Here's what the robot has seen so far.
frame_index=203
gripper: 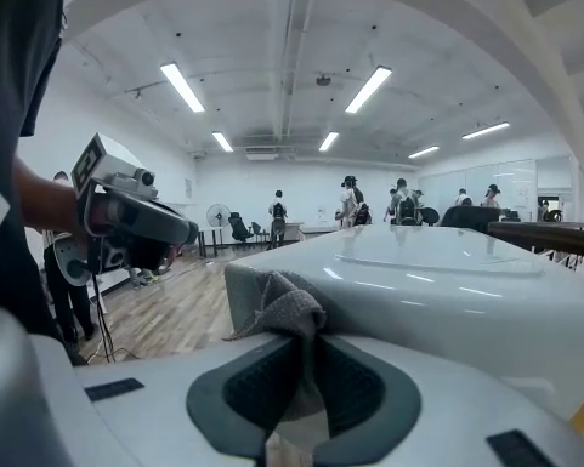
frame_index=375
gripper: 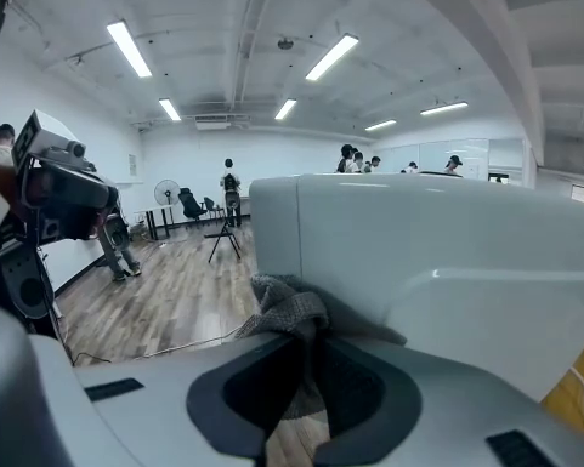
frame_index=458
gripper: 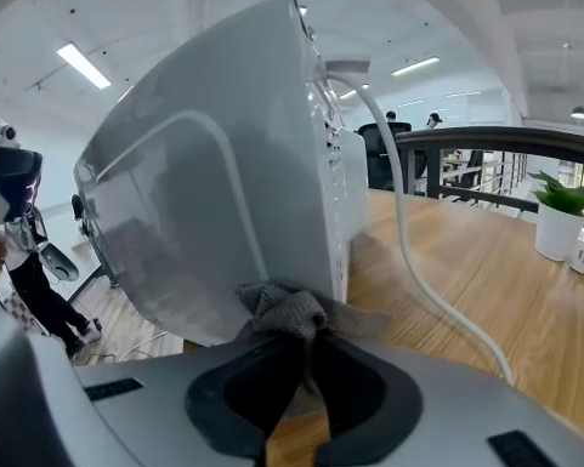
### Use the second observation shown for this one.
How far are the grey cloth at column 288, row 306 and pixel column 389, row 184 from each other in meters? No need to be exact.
0.1

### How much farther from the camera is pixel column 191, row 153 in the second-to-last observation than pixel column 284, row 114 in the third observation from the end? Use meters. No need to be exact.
0.8

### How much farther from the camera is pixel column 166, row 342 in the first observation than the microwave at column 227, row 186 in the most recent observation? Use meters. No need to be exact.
1.3

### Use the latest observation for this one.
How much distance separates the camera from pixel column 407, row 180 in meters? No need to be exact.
0.8

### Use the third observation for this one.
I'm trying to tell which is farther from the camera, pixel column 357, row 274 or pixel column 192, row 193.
pixel column 357, row 274

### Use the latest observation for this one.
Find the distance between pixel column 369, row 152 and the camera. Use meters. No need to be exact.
0.9

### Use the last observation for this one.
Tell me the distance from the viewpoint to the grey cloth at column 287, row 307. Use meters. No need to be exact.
0.1

